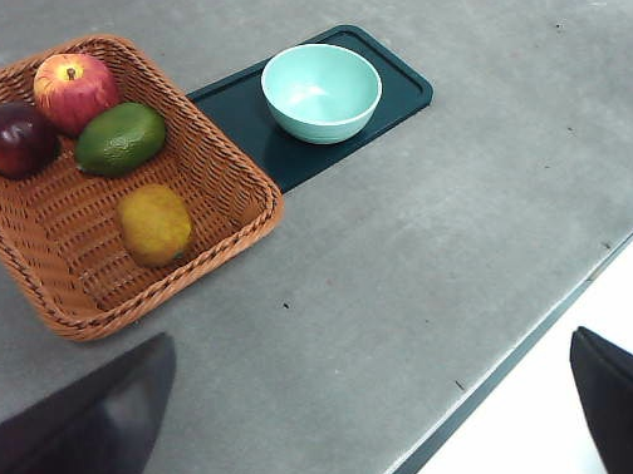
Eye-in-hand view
The red apple @ (72, 92) is roughly 7.0 cm across.
The red apple @ (72, 92) sits 50.3 cm from the camera.
